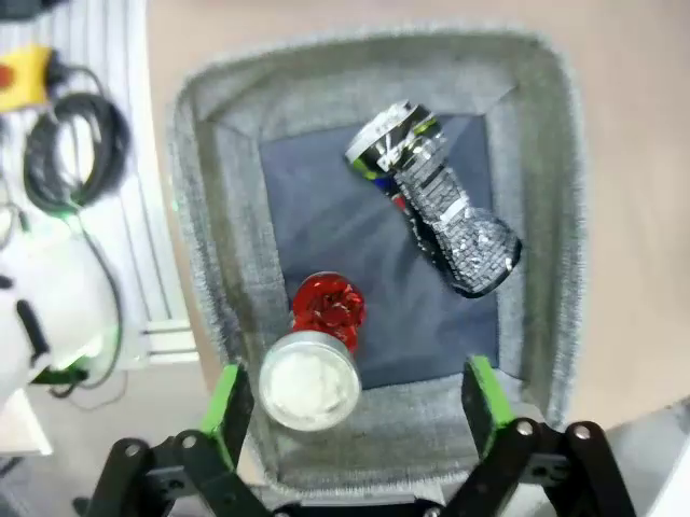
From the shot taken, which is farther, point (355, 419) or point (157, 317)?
point (157, 317)

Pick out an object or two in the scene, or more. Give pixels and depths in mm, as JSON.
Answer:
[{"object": "dark can", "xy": [436, 199], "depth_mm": 239}, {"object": "red can", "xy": [322, 350], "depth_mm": 169}, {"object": "basket", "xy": [546, 214], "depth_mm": 239}]

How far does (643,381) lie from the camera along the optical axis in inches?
12.97

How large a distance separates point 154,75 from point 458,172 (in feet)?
0.773

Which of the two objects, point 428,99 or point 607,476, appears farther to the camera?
point 428,99

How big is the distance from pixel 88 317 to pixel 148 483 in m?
0.371

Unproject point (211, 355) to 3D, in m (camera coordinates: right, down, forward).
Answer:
(-0.112, 0.075, 0.309)

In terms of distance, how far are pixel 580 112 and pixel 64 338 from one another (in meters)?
0.481

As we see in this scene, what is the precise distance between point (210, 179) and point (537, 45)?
7.91 inches

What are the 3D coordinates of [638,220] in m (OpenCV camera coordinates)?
(0.262, -0.041, 0.281)

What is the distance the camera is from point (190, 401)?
130.7cm

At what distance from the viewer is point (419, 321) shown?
29.6 centimetres

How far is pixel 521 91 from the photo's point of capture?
0.752 ft

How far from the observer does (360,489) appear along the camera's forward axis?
0.810 feet

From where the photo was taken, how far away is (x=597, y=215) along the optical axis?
0.281 meters

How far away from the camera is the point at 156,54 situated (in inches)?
9.40

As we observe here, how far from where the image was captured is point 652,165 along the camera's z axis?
26.8 centimetres

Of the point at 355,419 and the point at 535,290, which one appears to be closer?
the point at 535,290
